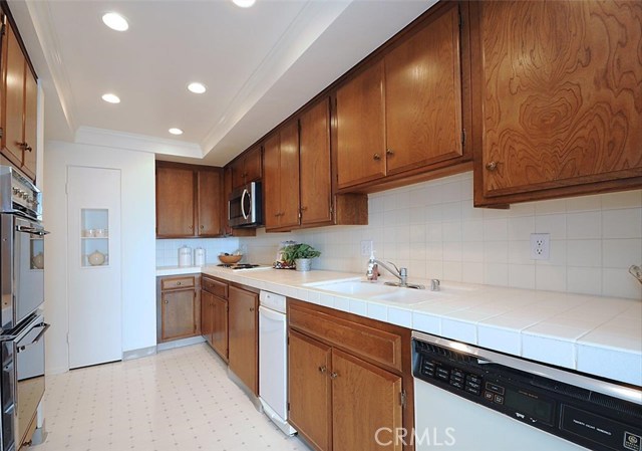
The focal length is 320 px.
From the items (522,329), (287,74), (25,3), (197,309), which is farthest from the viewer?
(197,309)

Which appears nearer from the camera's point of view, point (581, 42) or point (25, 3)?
point (581, 42)

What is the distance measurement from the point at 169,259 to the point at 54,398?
191 cm

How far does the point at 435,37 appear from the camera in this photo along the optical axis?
1.43 metres

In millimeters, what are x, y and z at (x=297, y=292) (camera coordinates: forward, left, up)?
(1771, 131, -374)

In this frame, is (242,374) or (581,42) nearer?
(581,42)

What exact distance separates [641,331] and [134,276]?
3809 millimetres

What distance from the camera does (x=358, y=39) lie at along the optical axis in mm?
1620

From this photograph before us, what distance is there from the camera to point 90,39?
178cm

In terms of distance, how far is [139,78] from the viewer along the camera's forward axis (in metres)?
2.20

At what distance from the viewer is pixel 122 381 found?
2.79 m

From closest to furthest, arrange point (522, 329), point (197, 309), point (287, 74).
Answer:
point (522, 329), point (287, 74), point (197, 309)

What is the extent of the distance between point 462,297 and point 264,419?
1.64 metres

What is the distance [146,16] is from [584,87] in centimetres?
191

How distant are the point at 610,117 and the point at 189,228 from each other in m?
4.02

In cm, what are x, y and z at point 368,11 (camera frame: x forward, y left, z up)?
(140, -21, 94)

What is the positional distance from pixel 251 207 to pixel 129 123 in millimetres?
1377

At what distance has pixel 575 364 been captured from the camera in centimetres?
73

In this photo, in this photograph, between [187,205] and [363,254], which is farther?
[187,205]

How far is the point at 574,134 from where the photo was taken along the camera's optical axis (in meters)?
1.00

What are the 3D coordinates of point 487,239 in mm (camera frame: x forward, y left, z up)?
(1585, -827, -70)

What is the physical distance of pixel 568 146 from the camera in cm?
101

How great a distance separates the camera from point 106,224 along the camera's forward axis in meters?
3.29
